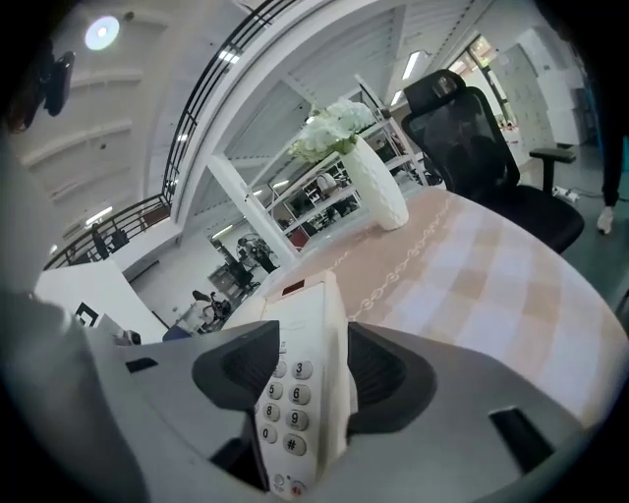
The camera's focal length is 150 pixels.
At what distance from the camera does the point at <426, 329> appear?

4.0 in.

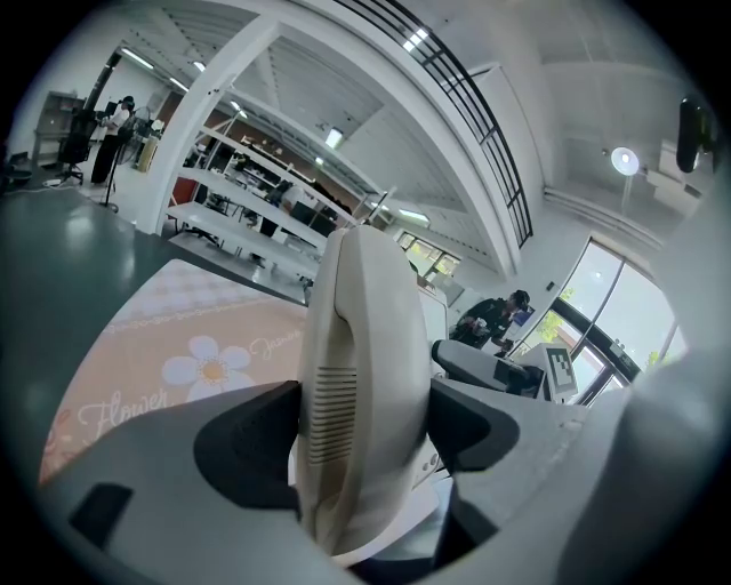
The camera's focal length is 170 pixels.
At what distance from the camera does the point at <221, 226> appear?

56.6 in.

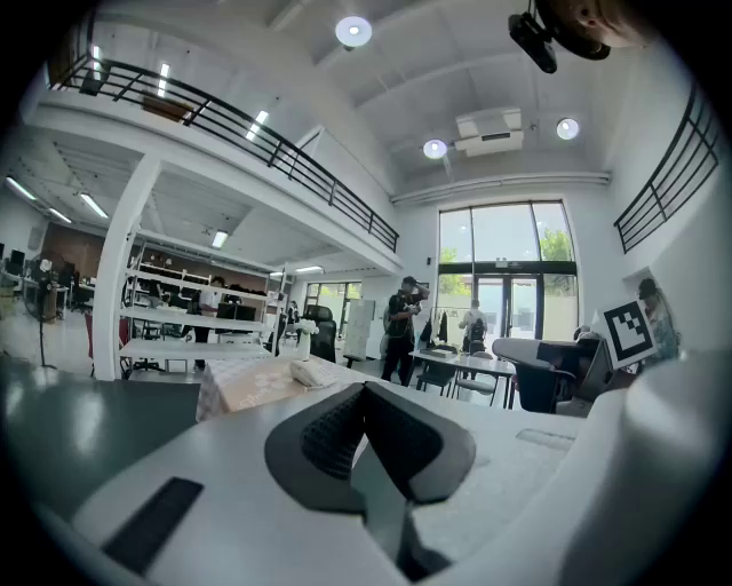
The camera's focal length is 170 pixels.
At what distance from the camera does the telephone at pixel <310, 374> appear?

27.2 in.

